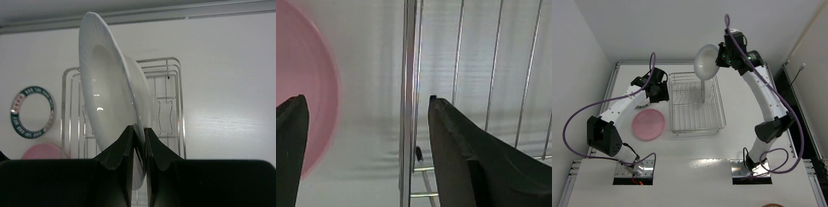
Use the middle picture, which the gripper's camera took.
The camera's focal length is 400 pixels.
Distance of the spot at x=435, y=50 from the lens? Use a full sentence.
Relative to the camera, the spot at x=435, y=50 sits at a depth of 31.8 cm.
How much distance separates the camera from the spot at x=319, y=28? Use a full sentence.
Along the camera's viewing axis, the spot at x=319, y=28 is 28.8 cm out.
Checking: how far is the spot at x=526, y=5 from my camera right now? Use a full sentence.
The spot at x=526, y=5 has a depth from the camera of 31.6 cm.
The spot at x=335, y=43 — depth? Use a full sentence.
The depth of the spot at x=335, y=43 is 29.7 cm.
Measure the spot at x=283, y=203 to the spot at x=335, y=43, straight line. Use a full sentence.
Measured point to point, the spot at x=283, y=203 and the spot at x=335, y=43 are 20.0 cm apart.
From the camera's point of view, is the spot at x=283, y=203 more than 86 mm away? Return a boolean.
true
